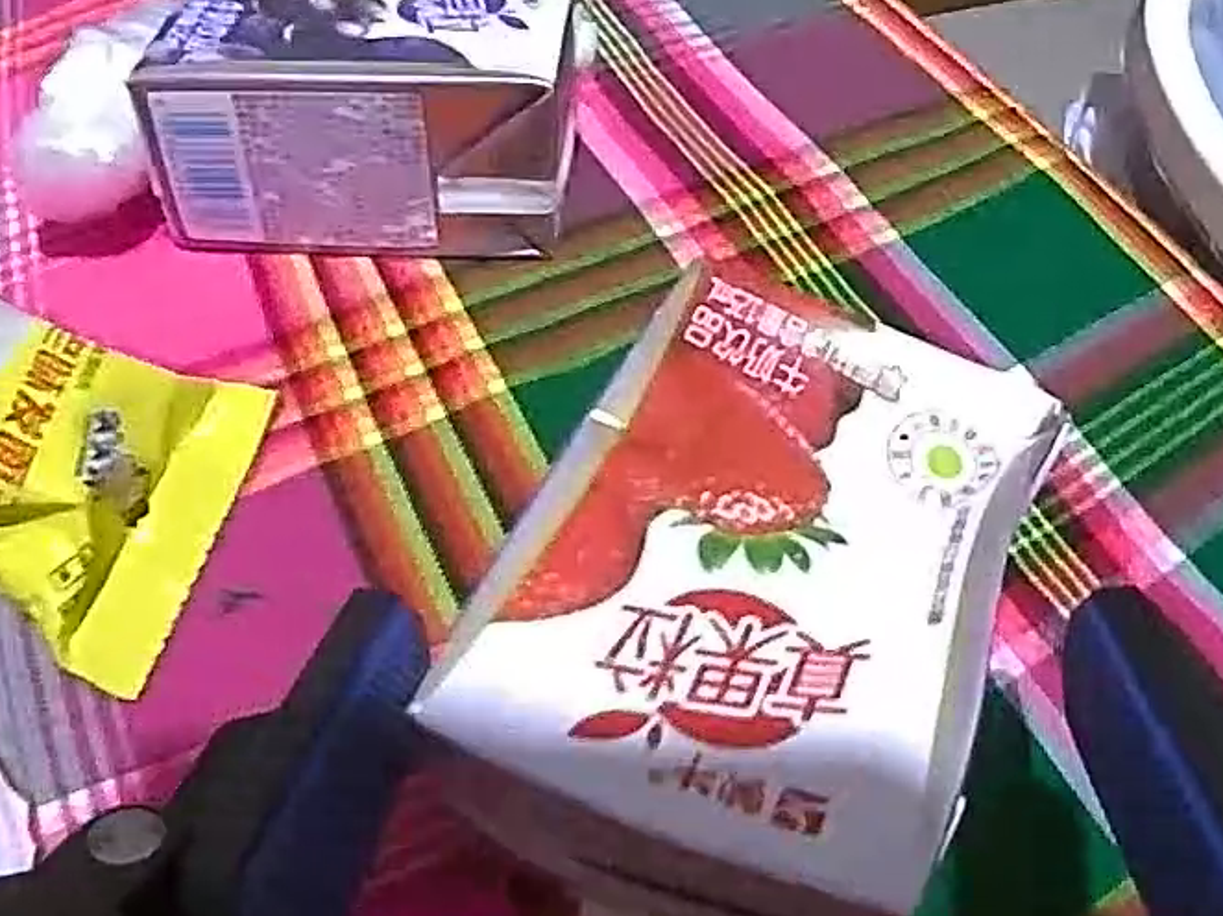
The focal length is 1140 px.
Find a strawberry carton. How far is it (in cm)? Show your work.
Position in the image: (699, 693)
Opposite edges: (507, 541), (977, 712)
Apparent size = sqrt((977 - 507)**2 + (712 - 541)**2) = 500 px
Real size ~ 5.0 cm
Depth = focal length * real size / apparent size = 1140 * 5.0 / 500 = 11.4 cm
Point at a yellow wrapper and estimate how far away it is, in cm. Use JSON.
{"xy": [84, 477], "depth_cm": 12.8}
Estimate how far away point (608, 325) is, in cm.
18.2
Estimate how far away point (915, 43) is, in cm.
25.0
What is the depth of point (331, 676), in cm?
9.3
